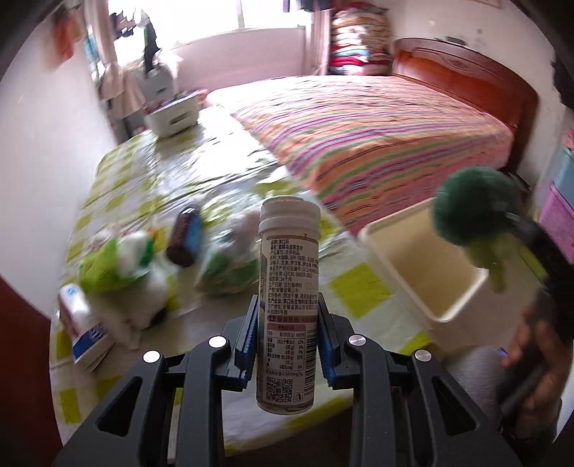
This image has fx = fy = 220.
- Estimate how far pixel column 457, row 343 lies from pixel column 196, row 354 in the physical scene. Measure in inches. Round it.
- approx. 11 in
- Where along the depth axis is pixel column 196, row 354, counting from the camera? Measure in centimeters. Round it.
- approx. 7 cm
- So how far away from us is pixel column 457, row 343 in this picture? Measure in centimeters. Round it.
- approx. 18 cm
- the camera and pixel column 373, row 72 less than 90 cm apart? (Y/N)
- N
